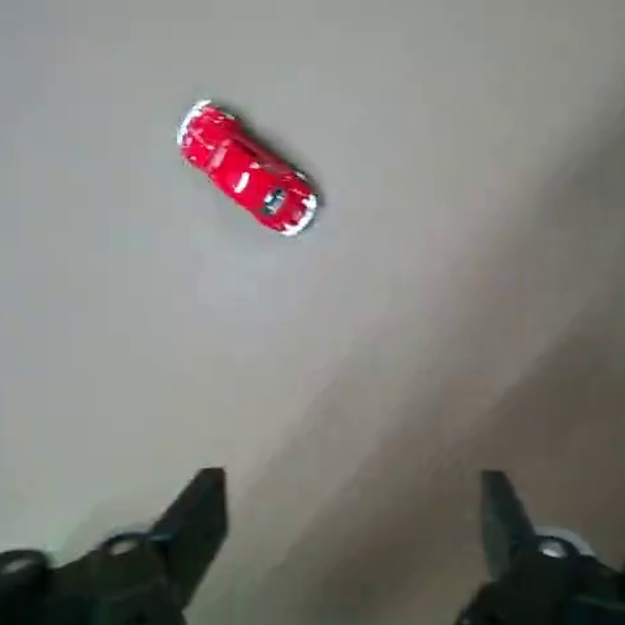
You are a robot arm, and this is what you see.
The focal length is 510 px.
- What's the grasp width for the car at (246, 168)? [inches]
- roughly 1.9 in
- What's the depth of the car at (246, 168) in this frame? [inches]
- It's roughly 14.4 in from the lens.
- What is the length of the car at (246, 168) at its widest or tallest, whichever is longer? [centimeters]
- Probably 11.9 cm.
